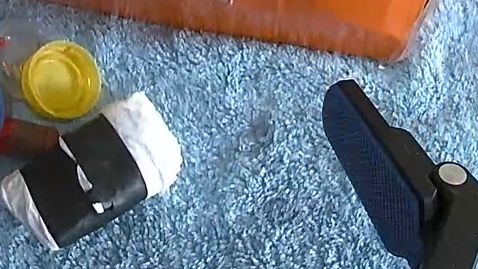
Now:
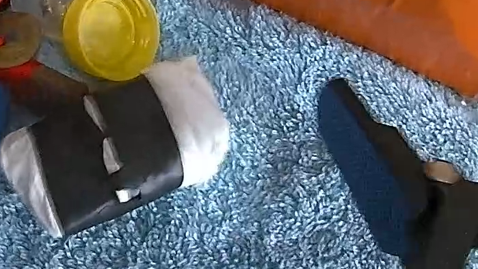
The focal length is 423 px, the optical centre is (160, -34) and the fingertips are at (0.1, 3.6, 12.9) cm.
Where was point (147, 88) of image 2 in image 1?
[104, 121]
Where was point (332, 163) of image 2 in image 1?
[268, 146]
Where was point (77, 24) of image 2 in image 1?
[32, 82]
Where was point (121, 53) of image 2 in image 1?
[74, 97]
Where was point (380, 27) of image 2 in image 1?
[283, 24]
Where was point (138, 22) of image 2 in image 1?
[82, 70]
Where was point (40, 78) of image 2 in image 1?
[18, 130]
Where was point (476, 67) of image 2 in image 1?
[381, 35]
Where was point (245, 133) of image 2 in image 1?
[189, 136]
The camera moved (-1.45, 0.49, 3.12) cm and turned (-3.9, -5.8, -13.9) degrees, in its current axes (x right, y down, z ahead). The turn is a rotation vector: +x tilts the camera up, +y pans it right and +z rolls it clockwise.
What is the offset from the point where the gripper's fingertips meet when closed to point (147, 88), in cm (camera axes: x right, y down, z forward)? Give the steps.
Same point in image 1: (104, 121)
Lens distortion: too large to triangulate
Estimated depth ≈ 11.3 cm
Right of the camera ≈ -0.4 cm
Down from the camera ≈ 3.4 cm
Offset = (right, down, depth) - fingertips = (-0.4, 3.4, 11.3) - (0.1, 3.6, 12.9) = (-0.5, -0.2, -1.6) cm
If I closed now, would that point be between the fingertips? yes
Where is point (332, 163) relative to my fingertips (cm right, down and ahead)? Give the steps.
Same point in image 1: (268, 146)
Lens distortion: too large to triangulate
Estimated depth ≈ 11.1 cm
Right of the camera ≈ 5.2 cm
Down from the camera ≈ 6.0 cm
Offset = (right, down, depth) - fingertips = (5.2, 6.0, 11.1) - (0.1, 3.6, 12.9) = (5.1, 2.4, -1.8) cm
If I closed now, would that point be between the fingertips? no
